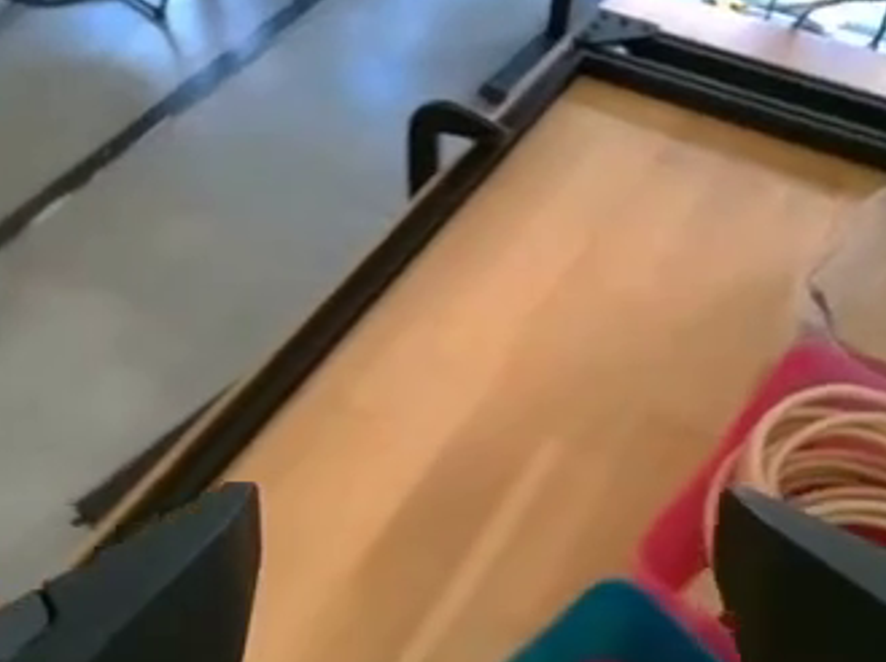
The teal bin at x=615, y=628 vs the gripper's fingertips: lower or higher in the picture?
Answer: lower
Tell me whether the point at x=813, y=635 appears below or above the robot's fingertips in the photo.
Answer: below
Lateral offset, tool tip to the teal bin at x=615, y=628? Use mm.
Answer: right: 88 mm
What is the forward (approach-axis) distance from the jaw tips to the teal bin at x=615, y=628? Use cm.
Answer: 24.7 cm
